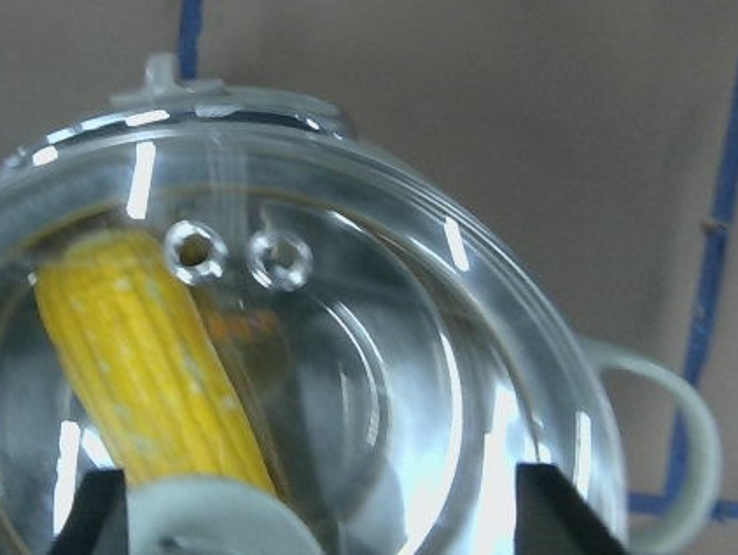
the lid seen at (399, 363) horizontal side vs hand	Right
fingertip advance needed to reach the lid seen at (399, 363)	12 cm
